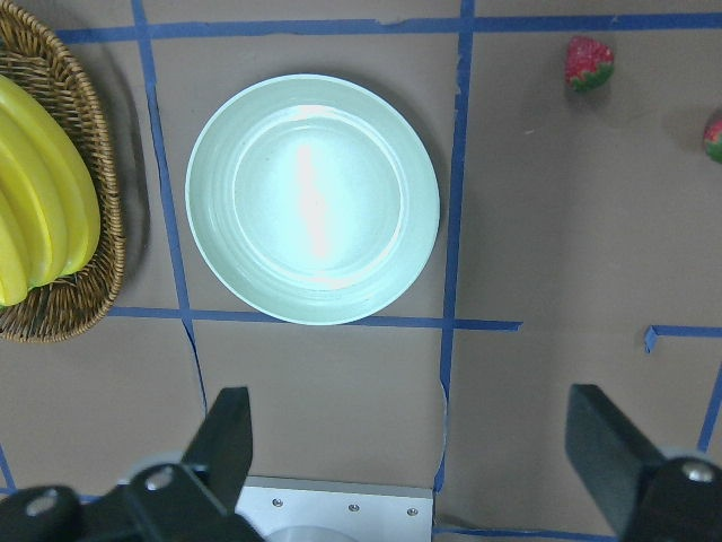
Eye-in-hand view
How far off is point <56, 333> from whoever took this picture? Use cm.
46.0 cm.

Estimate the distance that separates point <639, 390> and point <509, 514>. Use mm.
186 mm.

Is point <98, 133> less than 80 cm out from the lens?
Yes.

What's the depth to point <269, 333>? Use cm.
47.9 cm.

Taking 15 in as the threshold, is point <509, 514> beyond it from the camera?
Yes.

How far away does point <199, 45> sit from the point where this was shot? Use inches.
15.3 in.

